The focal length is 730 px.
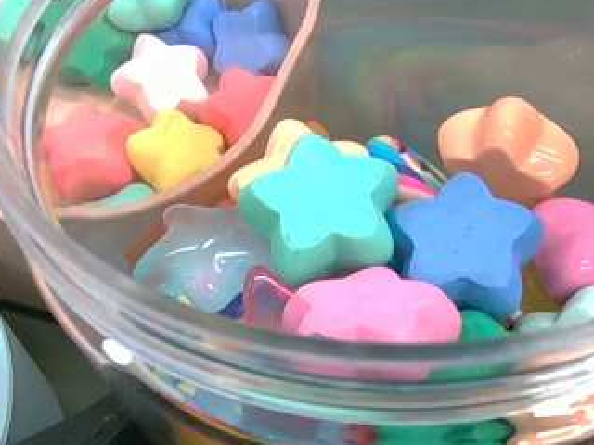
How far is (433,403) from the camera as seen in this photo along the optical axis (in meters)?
0.066

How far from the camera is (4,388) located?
0.115 m

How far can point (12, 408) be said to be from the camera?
4.51 inches

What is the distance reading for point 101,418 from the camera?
11.2 cm
